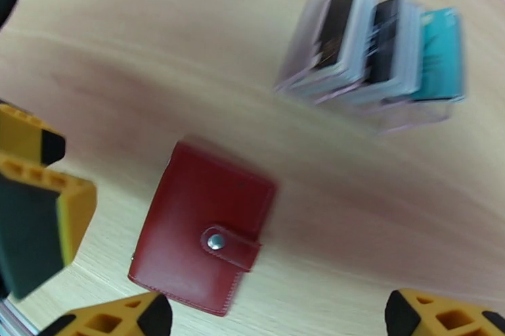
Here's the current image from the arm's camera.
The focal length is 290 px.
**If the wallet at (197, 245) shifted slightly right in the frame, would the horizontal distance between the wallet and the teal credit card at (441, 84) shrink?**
yes

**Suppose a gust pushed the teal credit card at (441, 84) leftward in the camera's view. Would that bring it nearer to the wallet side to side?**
yes

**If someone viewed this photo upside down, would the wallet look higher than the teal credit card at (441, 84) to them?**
yes

